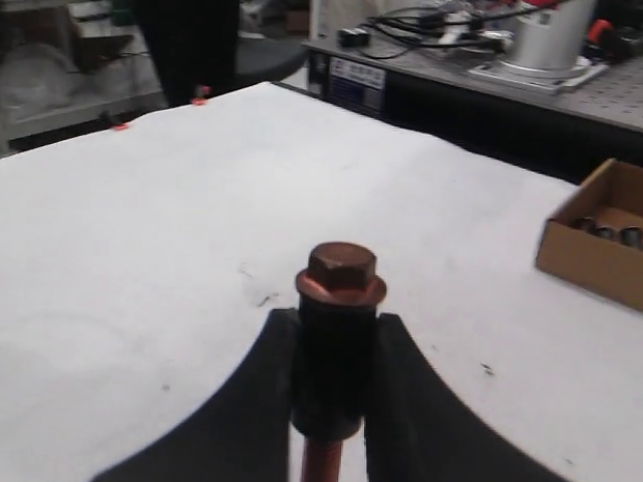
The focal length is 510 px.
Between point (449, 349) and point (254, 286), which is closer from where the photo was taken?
point (449, 349)

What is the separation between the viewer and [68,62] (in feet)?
7.517

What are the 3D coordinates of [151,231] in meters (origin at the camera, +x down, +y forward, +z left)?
(-0.009, 0.502, 0.166)

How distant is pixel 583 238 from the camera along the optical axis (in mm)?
392

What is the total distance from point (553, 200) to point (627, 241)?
10.0 cm

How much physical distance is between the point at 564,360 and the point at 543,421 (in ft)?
0.190

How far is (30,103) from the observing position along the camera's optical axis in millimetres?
2133

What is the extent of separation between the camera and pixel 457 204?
537mm

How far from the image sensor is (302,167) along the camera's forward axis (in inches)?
24.40

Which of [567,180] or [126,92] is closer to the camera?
[567,180]

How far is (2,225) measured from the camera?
0.516 m

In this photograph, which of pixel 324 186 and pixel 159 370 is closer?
pixel 159 370

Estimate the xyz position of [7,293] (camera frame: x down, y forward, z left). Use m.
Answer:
(0.043, 0.425, 0.255)

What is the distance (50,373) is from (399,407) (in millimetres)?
341

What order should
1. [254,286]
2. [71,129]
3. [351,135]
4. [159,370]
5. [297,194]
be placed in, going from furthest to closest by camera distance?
[71,129] → [351,135] → [297,194] → [254,286] → [159,370]

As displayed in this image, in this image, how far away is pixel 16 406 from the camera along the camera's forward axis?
330 mm

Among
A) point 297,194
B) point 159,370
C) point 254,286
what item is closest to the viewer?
point 159,370

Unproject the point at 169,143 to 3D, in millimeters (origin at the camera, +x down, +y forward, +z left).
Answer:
(-132, 690, 206)

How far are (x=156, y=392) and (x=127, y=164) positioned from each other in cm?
38.2

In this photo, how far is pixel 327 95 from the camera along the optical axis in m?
0.887

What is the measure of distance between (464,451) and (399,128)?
75.6 centimetres

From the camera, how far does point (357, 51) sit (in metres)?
0.844

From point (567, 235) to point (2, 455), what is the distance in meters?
0.409
